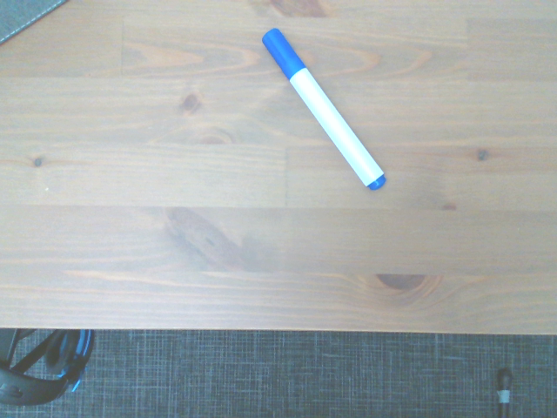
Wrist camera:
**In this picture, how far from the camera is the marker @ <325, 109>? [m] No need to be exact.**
About 0.36 meters.

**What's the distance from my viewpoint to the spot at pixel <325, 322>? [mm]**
About 373 millimeters.

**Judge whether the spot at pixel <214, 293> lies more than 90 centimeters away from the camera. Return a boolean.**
False

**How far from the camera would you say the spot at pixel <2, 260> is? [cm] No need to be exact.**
About 37 centimeters.

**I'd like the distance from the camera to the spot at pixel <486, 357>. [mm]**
About 1086 millimeters.

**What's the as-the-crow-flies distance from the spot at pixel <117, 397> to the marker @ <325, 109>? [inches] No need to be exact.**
About 36 inches.

